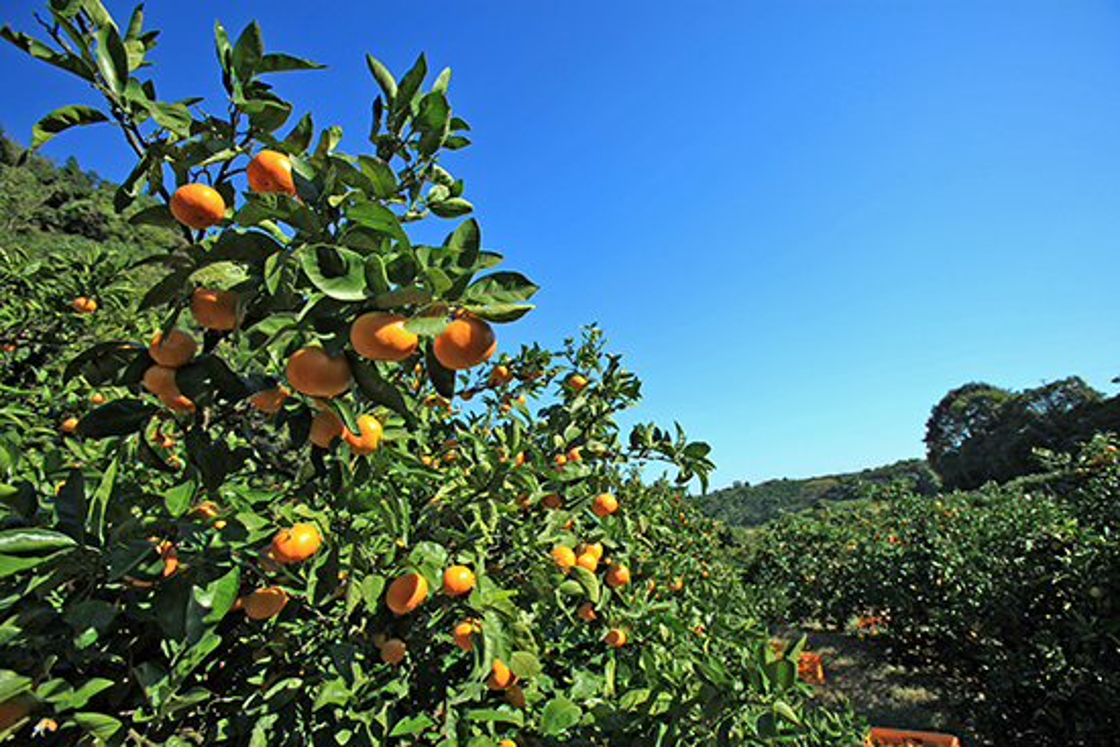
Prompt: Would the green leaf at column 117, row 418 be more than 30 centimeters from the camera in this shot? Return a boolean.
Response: true

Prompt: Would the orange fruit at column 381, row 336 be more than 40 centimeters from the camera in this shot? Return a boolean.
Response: true

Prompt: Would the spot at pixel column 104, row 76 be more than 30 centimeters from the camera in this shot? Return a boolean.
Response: true

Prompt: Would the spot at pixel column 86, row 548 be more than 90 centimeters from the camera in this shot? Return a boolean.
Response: false

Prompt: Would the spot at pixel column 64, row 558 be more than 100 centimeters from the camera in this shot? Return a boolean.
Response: false

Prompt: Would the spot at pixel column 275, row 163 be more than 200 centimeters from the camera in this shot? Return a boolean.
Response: false

